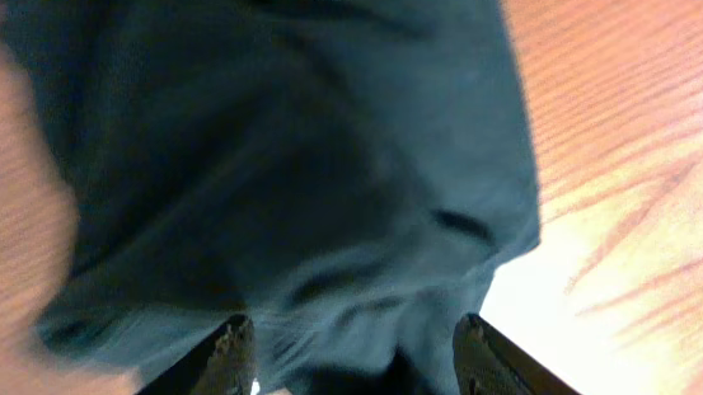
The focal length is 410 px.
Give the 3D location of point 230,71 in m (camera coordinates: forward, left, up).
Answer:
(0.149, 0.044, 0.046)

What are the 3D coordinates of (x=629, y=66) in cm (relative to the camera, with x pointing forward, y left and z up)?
(18.0, -12.4, 5.8)

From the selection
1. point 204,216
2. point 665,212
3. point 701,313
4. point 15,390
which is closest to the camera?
point 204,216

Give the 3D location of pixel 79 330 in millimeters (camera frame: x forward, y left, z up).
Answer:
(166, 109, -53)

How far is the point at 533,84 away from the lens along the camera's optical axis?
0.575 ft

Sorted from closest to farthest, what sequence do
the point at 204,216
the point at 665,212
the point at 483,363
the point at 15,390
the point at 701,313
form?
the point at 483,363
the point at 204,216
the point at 15,390
the point at 665,212
the point at 701,313

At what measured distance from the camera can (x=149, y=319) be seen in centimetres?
16.1

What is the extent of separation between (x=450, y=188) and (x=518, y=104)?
0.046m

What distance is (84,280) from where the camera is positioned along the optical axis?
0.537ft

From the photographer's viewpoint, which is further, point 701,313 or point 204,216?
point 701,313

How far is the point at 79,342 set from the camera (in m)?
0.168

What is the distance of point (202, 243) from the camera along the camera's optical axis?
6.31 inches

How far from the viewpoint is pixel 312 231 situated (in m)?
0.161

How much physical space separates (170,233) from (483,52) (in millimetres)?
142

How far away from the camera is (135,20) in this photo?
140mm

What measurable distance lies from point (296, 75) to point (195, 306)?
0.315 feet

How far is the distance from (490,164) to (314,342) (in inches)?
4.27

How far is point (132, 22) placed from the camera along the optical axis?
140 millimetres

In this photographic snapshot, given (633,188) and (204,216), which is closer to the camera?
(204,216)

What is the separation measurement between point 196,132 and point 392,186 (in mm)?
78

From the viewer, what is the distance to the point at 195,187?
6.21 inches

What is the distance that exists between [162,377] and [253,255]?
9.5cm

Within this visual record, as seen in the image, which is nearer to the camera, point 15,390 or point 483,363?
point 483,363
